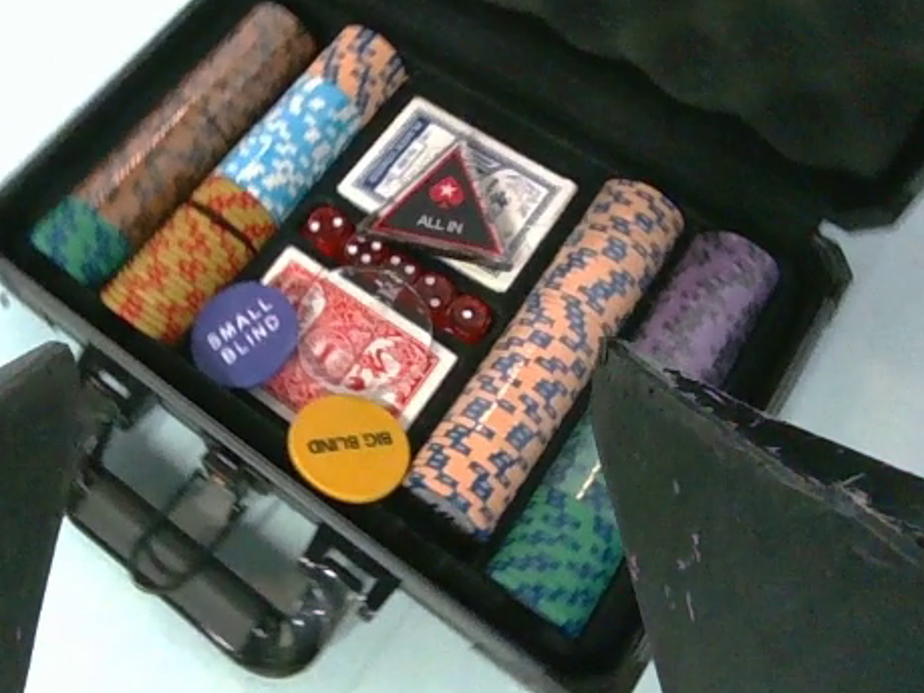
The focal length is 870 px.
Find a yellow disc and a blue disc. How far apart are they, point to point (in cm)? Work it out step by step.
Yellow disc: at (345, 432), depth ≈ 34.1 cm
Blue disc: at (244, 337), depth ≈ 36.3 cm
Gap in the image plane ≈ 5.5 cm
Depth gap = 36.3 − 34.1 = 2.2 cm
Straight-line distance = √(gap in the image plane² + depth gap²) = √(5.5² + 2.2²) = 5.9 cm
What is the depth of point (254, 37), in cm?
42.0
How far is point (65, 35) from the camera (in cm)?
48.6
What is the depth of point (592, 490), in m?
0.320
